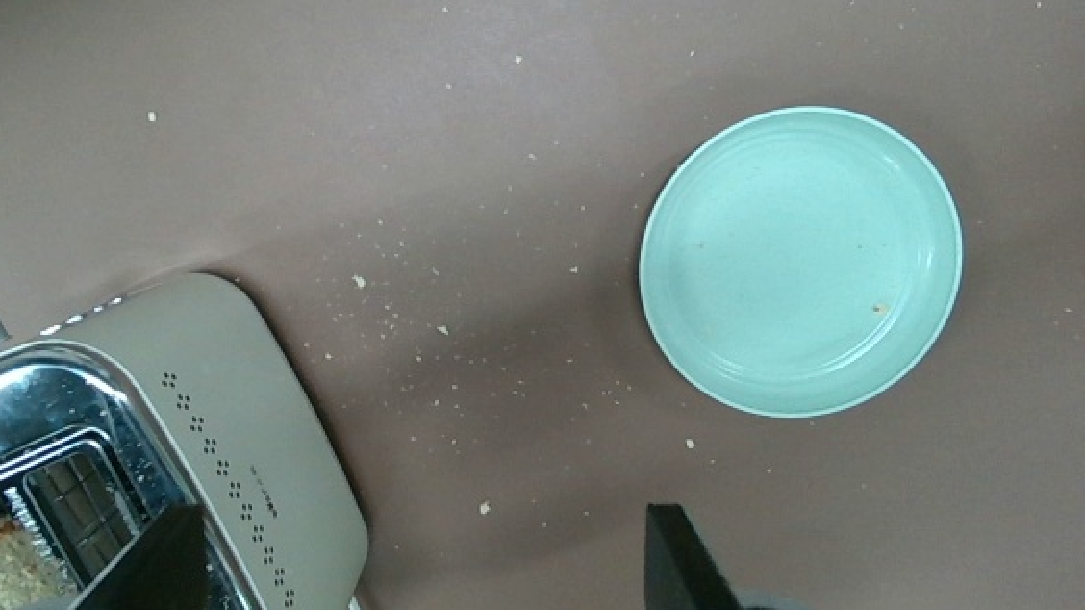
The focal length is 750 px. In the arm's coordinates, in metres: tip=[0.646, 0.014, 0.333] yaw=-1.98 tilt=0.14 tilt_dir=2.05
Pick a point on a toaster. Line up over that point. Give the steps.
Toaster: at (122, 480)
Where the gripper would land: (503, 233)
Gap right in the picture ≈ -0.169 m
Gap up in the picture ≈ -0.081 m
Picture right, in the arm's axes = (cos(yaw), sin(yaw)) = (cos(-1.98), sin(-1.98)) = (-0.398, -0.917)
Picture up, in the arm's axes = (-sin(yaw), cos(yaw)) = (0.917, -0.398)
Move = gap right × picture right + gap up × picture up = -0.169 × (-0.398, -0.917) + (-0.081) × (0.917, -0.398) = (-0.007, 0.187) m
Goal = tip + move = (0.646, 0.014) + (-0.007, 0.187) = (0.639, 0.201) m
Length of the move = √((-0.007)² + 0.187²) = 0.187 m
Lined up already (within 0.02 m)? 0.187 ≥ 0.02, so no
